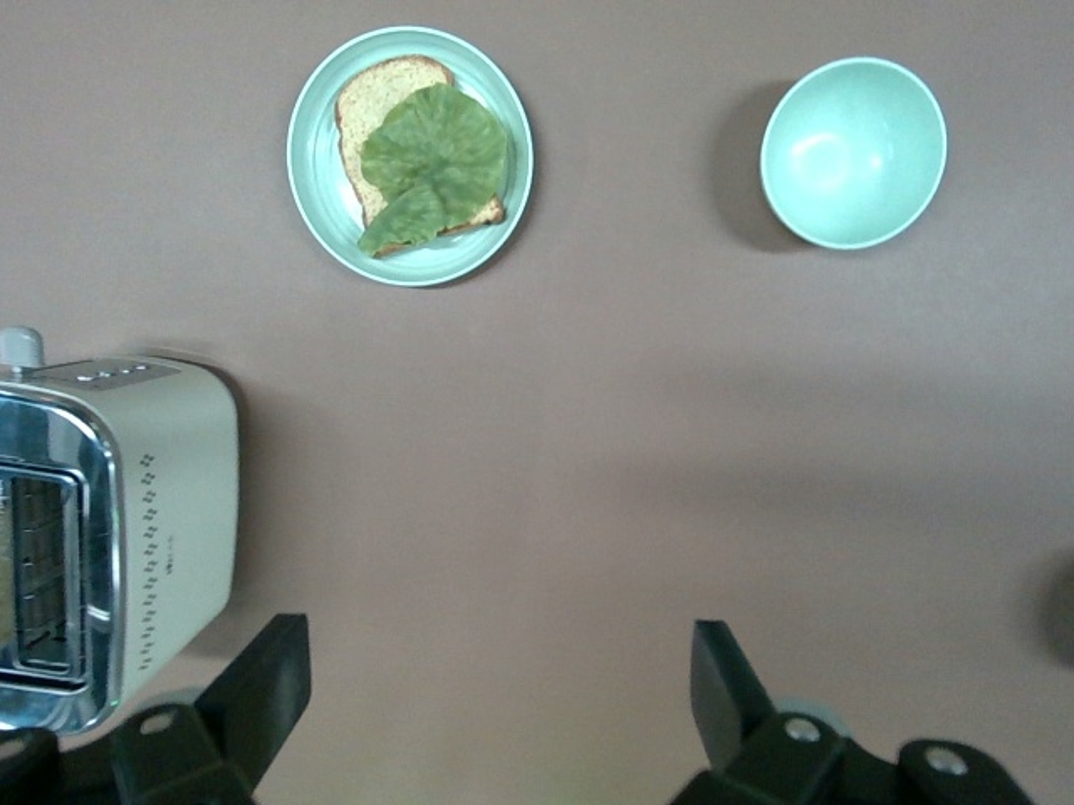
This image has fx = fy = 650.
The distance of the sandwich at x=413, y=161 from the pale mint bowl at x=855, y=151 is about 14.0 in.
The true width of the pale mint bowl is 5.3 in.
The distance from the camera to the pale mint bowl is 20.5 in.
